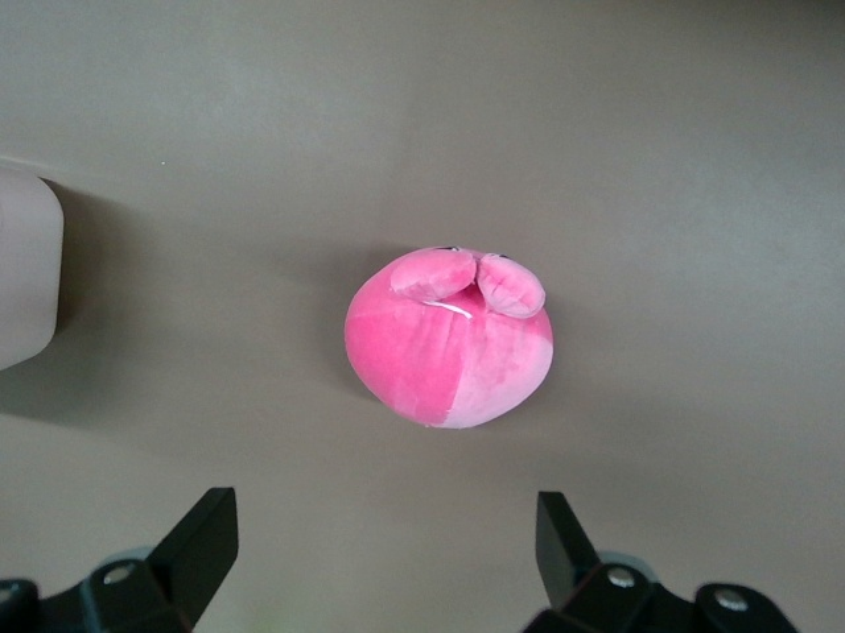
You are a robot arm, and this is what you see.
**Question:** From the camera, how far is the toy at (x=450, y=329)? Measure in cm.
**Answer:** 39.3 centimetres.

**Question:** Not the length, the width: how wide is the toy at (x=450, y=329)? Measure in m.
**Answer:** 0.179 metres.

